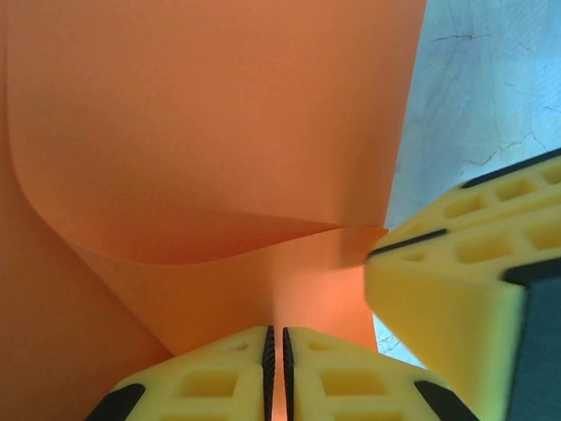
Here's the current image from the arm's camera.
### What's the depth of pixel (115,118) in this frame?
60 mm

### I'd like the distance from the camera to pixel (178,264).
73 mm

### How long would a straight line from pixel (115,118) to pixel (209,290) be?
40 mm

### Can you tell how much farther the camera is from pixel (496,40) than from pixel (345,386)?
66 mm

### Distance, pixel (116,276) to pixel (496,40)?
154 mm

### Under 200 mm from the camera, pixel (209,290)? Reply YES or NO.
YES

